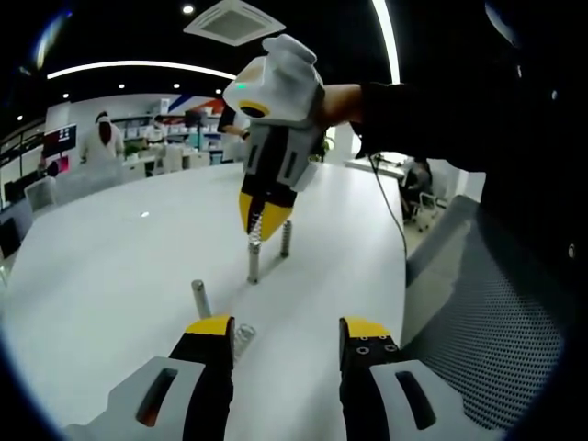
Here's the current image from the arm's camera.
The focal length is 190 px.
**Depth check: which is nearer the camera, the spot at 203,170 or the loose spring seen at 243,338?**
the loose spring seen at 243,338

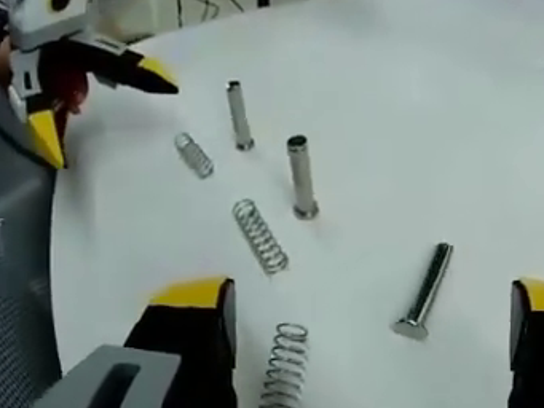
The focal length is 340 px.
**Depth check: which is nearer the camera, the spot at 398,284 or the spot at 374,113?**
the spot at 398,284

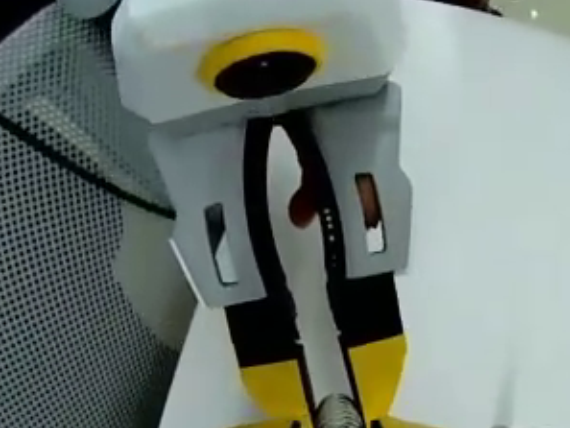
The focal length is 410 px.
**Depth check: which is nearer the camera, the spot at 131,292 or the spot at 91,118?**
the spot at 91,118

